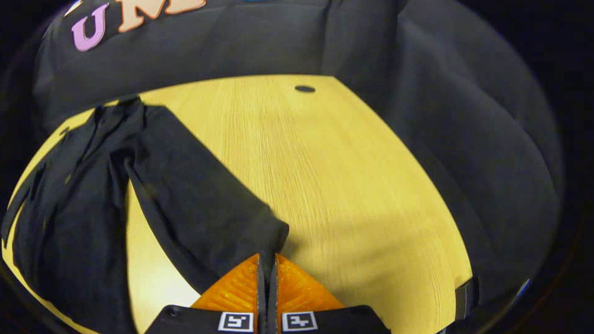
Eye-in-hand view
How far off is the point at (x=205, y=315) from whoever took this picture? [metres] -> Roughly 0.053 m
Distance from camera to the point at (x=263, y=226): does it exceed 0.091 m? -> Yes
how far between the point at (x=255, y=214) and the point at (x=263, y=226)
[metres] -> Roughly 0.024 m
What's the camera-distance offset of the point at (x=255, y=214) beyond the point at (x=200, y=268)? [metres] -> Roughly 0.060 m
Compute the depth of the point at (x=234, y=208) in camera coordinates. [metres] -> Roughly 0.220 m
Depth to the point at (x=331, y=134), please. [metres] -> Roughly 0.368 m
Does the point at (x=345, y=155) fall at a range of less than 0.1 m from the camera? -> No
